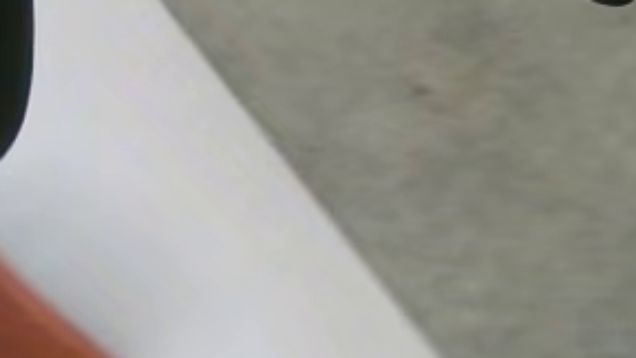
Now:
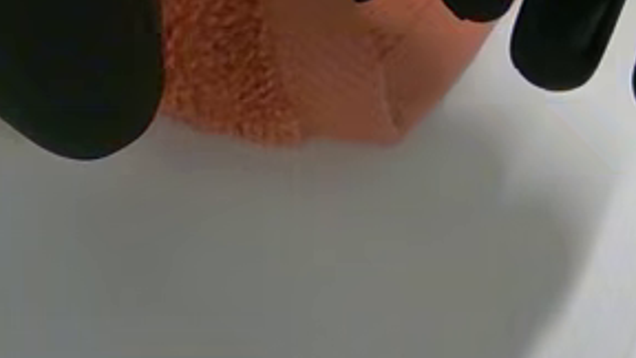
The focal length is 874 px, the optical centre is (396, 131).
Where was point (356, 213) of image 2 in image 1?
out of view
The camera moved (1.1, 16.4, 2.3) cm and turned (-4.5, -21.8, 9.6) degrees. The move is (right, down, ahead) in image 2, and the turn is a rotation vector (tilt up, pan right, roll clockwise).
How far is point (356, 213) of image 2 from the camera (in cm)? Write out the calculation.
Match in image 1: out of view, so can't triangulate
Depth: about 15.0 cm
